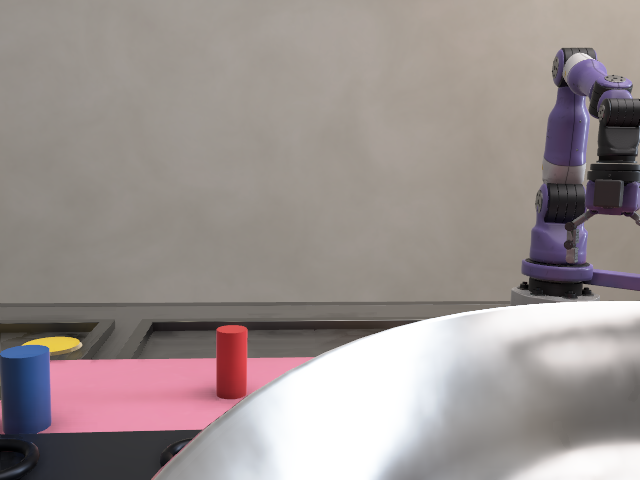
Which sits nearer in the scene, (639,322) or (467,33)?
(639,322)

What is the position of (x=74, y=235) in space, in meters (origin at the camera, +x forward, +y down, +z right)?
(2.298, -0.018, -0.959)

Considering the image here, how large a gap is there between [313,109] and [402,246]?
0.67m

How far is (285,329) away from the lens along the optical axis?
3.088 ft

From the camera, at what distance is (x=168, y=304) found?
3.591 feet

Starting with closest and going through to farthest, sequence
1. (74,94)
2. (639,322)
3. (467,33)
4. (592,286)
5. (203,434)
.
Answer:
(203,434) < (639,322) < (74,94) < (467,33) < (592,286)

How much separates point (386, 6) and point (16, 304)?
1843 millimetres

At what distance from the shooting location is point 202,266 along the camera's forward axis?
237.6 centimetres

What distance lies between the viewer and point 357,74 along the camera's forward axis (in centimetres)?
236.2

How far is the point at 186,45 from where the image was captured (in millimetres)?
2266

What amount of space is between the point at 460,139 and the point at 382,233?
508mm

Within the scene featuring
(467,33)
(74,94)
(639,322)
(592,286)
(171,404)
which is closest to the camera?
(639,322)

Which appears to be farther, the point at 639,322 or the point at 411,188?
the point at 411,188

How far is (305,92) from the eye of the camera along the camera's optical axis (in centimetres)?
234.5

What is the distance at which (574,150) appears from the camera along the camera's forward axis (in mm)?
1003

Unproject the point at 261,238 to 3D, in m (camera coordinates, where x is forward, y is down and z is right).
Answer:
(2.392, -0.006, -0.238)

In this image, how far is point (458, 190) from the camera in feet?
8.12

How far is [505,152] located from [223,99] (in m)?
1.19

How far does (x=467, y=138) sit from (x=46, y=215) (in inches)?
67.47

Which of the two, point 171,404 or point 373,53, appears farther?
point 373,53

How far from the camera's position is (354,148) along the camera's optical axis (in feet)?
7.86

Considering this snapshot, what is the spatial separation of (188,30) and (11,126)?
0.76m

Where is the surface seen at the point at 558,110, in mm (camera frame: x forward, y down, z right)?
(1006, -221, 408)
